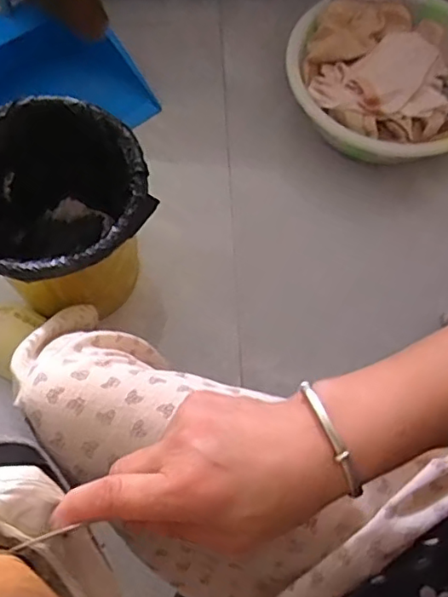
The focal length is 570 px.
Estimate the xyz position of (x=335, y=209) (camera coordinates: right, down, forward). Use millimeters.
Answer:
(198, -162, 1041)

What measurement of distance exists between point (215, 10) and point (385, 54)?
16.01 inches

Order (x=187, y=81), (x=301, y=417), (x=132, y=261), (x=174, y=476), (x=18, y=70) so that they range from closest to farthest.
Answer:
(x=174, y=476)
(x=301, y=417)
(x=132, y=261)
(x=18, y=70)
(x=187, y=81)

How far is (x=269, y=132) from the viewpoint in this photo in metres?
1.090

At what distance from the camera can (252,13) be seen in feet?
3.871

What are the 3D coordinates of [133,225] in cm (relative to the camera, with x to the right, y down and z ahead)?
(-10.9, -8.8, 67.6)

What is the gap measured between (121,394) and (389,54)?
84.4 centimetres

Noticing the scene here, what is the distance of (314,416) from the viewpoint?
30.2 centimetres

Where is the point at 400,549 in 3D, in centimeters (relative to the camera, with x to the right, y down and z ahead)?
(11.9, 17.0, 40.9)

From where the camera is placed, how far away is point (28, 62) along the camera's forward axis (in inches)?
38.40

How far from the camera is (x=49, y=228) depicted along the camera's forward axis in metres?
0.850

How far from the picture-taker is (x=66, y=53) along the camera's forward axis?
3.234ft

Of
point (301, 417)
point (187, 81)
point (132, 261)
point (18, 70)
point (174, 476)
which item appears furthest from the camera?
point (187, 81)

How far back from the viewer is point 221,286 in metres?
1.015

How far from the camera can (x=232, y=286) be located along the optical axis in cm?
101.8

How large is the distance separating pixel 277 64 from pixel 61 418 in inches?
36.66

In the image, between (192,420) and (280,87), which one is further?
(280,87)

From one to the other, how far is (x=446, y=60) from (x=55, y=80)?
71.8 centimetres

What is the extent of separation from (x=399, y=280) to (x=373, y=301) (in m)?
0.058

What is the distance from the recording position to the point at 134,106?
105.9 centimetres

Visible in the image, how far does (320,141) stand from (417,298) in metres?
0.331

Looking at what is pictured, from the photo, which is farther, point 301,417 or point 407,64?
point 407,64

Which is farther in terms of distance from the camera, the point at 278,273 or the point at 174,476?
the point at 278,273
